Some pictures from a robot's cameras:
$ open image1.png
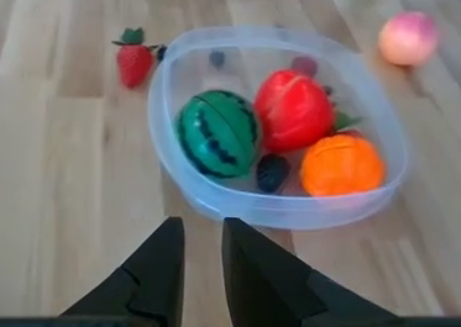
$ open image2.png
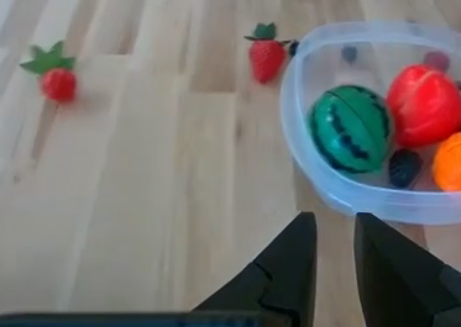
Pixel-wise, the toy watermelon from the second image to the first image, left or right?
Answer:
left
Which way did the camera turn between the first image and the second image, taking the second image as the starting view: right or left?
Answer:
right
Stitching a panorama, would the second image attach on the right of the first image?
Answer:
no
